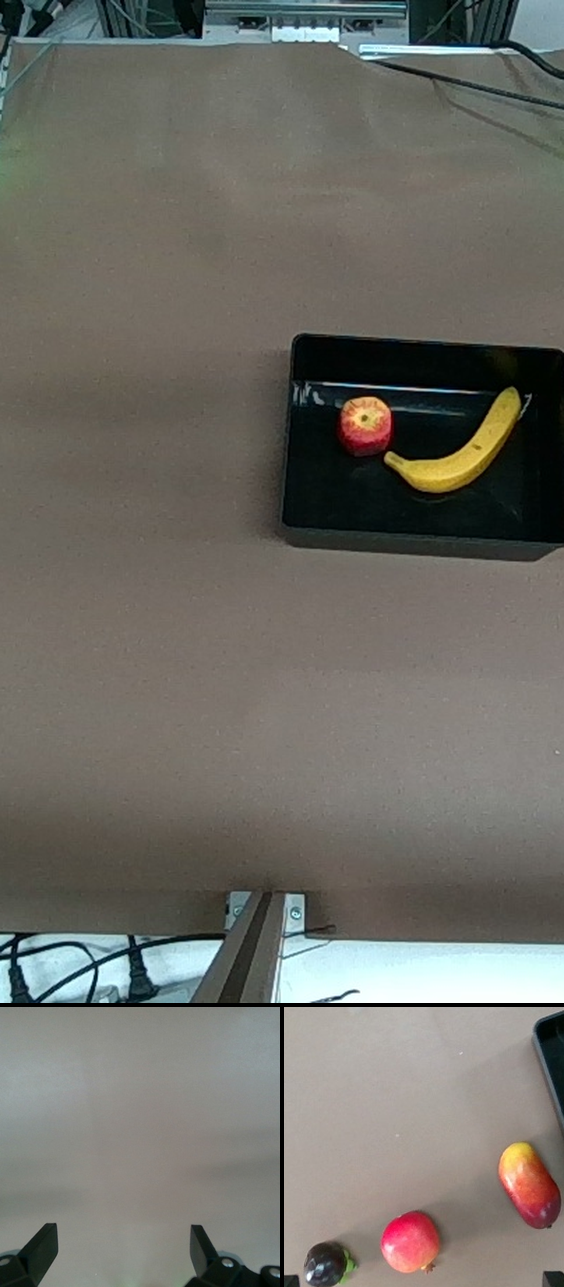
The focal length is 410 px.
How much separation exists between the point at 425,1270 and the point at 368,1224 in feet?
0.357

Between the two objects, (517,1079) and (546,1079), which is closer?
(546,1079)

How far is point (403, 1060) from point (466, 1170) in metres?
0.176

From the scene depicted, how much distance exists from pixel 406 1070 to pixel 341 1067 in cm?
9.0

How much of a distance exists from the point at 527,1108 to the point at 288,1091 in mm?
335

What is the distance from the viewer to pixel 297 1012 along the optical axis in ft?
1.845

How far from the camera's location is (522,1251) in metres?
0.597

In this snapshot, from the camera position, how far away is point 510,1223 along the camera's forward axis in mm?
590

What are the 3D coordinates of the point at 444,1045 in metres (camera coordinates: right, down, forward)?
(0.028, -0.137, 0.548)

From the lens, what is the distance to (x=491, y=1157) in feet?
1.880

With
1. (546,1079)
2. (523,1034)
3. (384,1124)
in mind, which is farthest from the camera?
(384,1124)

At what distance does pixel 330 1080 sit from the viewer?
575mm

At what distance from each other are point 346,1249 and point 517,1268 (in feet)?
0.839

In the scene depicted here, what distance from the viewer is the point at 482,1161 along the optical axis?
1.888ft

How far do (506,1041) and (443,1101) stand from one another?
11.8 cm

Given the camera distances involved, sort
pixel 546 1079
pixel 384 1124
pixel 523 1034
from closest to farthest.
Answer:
pixel 546 1079 → pixel 523 1034 → pixel 384 1124

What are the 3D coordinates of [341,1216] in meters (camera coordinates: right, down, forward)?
(-0.120, 0.102, 0.617)

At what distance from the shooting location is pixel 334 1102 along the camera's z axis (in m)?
0.581

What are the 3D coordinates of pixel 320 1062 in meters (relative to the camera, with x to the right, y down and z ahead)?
(-0.143, -0.118, 0.572)

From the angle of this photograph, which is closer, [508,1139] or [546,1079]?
[546,1079]

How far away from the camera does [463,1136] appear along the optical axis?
571 millimetres

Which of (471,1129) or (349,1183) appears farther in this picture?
(349,1183)

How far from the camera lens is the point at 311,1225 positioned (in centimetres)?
62.6
